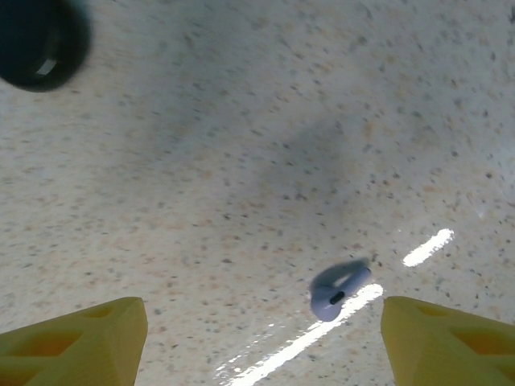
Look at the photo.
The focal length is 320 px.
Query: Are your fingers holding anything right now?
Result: No, they're empty.
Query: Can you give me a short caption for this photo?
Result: A small blue-grey object lies near streaks of bright light on a speckled surface, in front of two yellow gripper fingers.
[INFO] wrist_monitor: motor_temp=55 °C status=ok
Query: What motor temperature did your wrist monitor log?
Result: 55 °C
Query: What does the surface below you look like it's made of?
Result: It looks like speckled stone, such as granite, or a similar terrazzo-like material.
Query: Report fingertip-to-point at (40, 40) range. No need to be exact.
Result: about 6 inches
